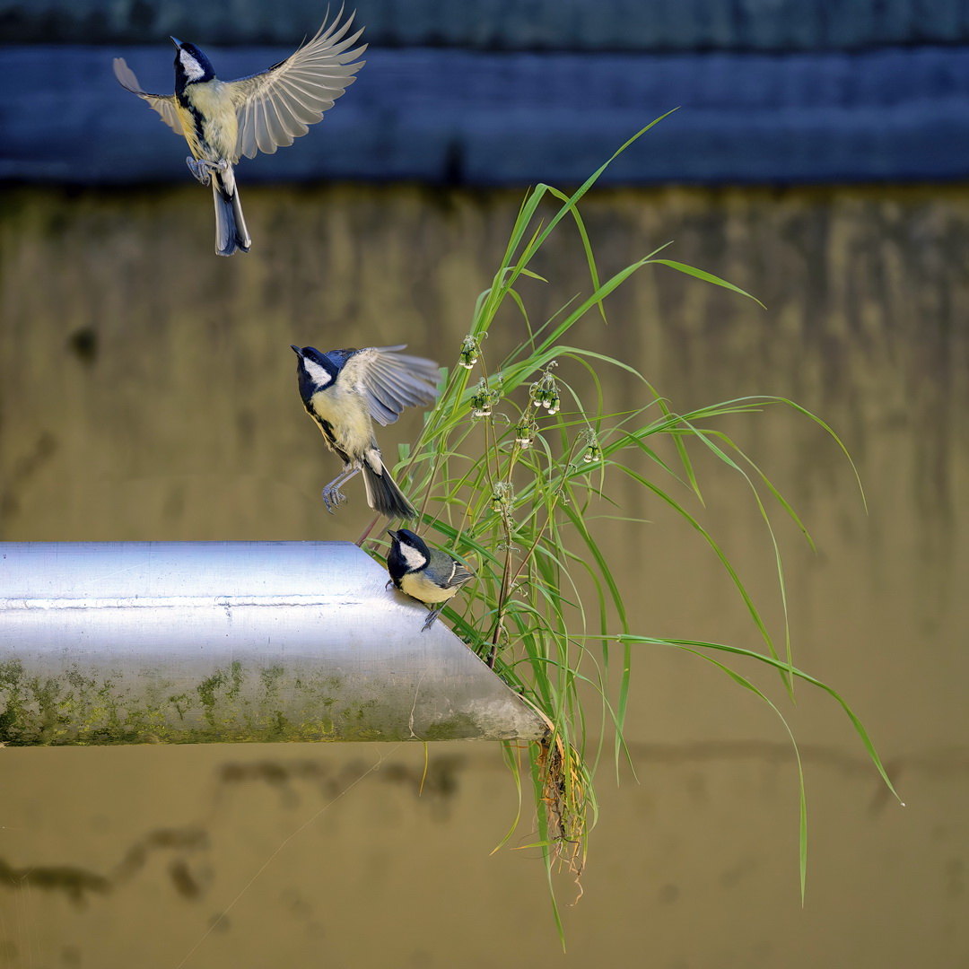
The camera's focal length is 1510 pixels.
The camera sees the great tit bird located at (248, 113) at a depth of 85.6 centimetres.
